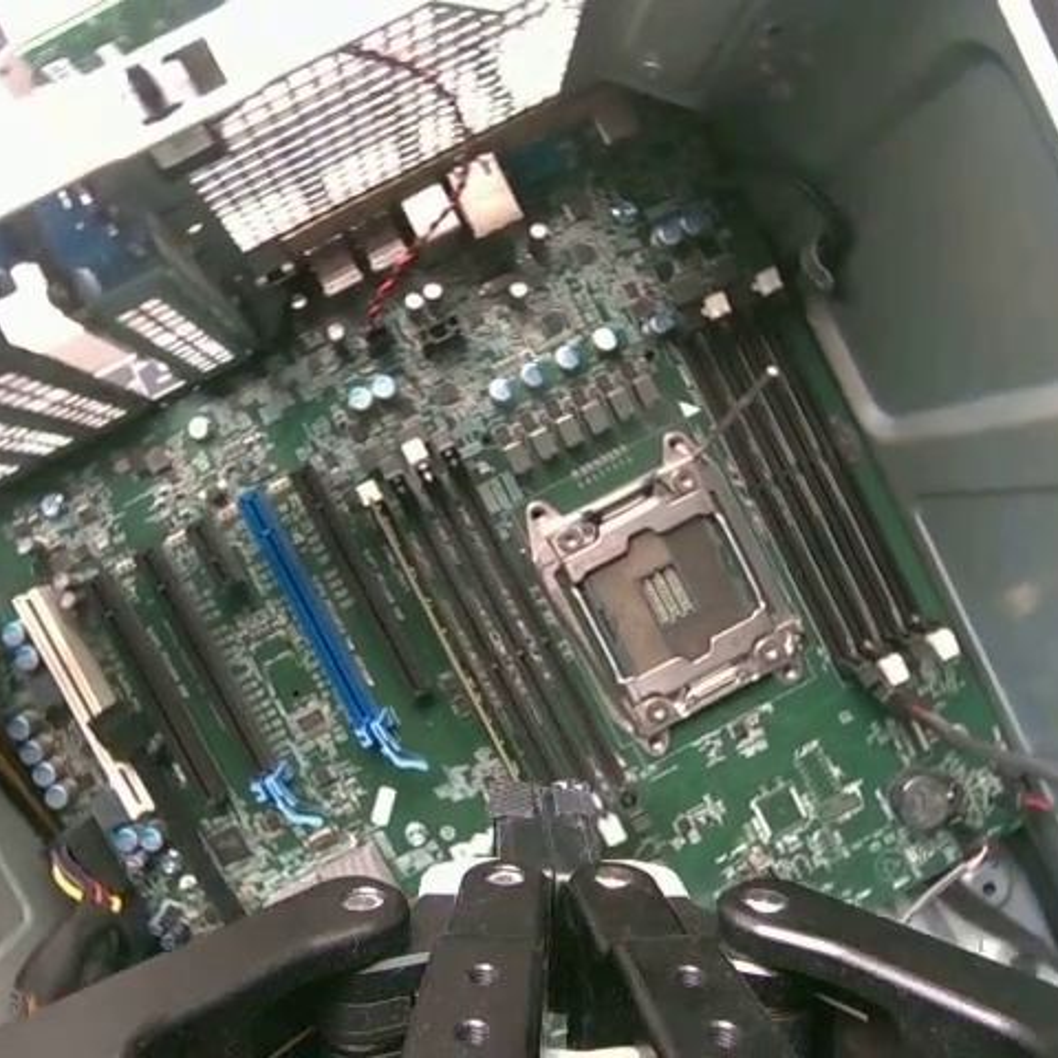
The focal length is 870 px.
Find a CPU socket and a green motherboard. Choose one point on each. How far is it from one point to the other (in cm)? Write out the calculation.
CPU socket: pixel (657, 578), depth ≈ 31.6 cm
Green motherboard: pixel (433, 468), depth ≈ 30.9 cm
Gap in the image plane ≈ 9.0 cm
Depth gap = 31.6 - 30.9 = 0.7 cm
Total distance = √(gap in the image plane² + depth gap²) = √(9.0² + 0.7²) = 9.0 cm
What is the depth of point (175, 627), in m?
0.304
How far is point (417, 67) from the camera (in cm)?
19.6
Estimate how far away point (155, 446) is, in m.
0.307
